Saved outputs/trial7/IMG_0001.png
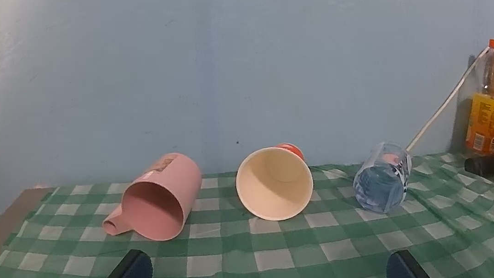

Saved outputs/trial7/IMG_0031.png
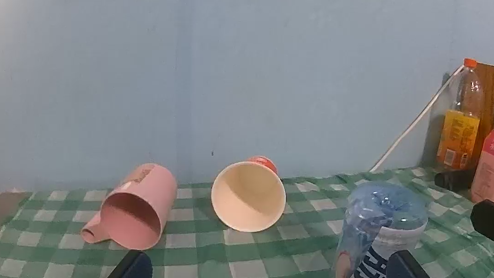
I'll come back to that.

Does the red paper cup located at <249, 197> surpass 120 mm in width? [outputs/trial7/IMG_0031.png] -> No.
